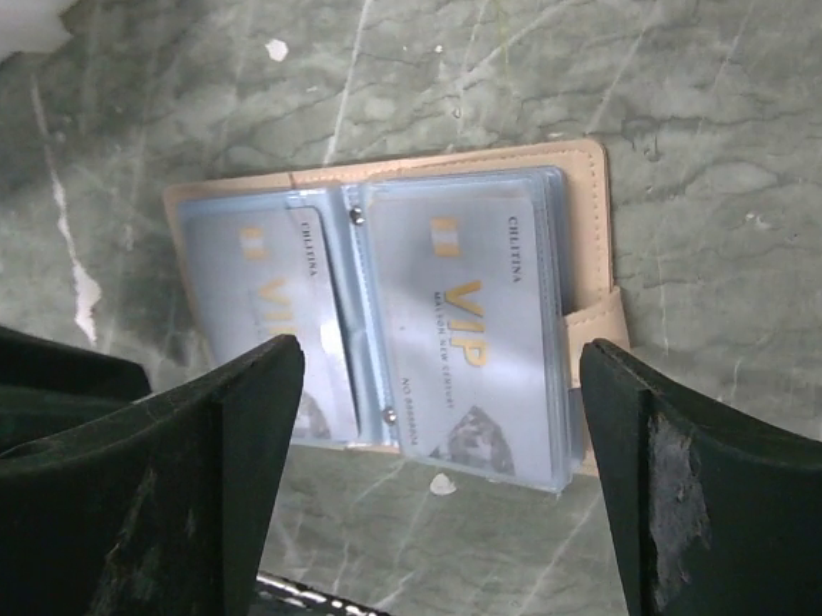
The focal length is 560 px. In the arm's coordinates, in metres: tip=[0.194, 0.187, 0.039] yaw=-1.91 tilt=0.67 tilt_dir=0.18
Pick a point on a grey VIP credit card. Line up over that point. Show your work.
Grey VIP credit card: pixel (259, 274)
Going straight down, the gripper lands at: (472, 323)
Gap right in the picture ≈ -0.084 m
Gap up in the picture ≈ 0.003 m
Picture right, in the arm's axes = (cos(yaw), sin(yaw)) = (cos(-1.91), sin(-1.91)) = (-0.333, -0.943)
Picture up, in the arm's axes = (-sin(yaw), cos(yaw)) = (0.943, -0.333)
Move = gap right × picture right + gap up × picture up = -0.084 × (-0.333, -0.943) + 0.003 × (0.943, -0.333) = (0.031, 0.078) m
New position = tip + move = (0.194, 0.187) + (0.031, 0.078) = (0.225, 0.265) m
Length of the move = √(0.031² + 0.078²) = 0.084 m
Lined up before moving (within 0.02 m)? 0.084 ≥ 0.02, so no
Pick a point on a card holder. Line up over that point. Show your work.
Card holder: pixel (352, 198)
Going straight down, the gripper lands at: (472, 323)
Gap right in the picture ≈ -0.046 m
Gap up in the picture ≈ 0.031 m
Picture right, in the arm's axes = (cos(yaw), sin(yaw)) = (cos(-1.91), sin(-1.91)) = (-0.333, -0.943)
Picture up, in the arm's axes = (-sin(yaw), cos(yaw)) = (0.943, -0.333)
Move = gap right × picture right + gap up × picture up = -0.046 × (-0.333, -0.943) + 0.031 × (0.943, -0.333) = (0.045, 0.033) m
New position = tip + move = (0.194, 0.187) + (0.045, 0.033) = (0.239, 0.220) m
Length of the move = √(0.045² + 0.033²) = 0.056 m
Lined up before moving (within 0.02 m)? 0.056 ≥ 0.02, so no
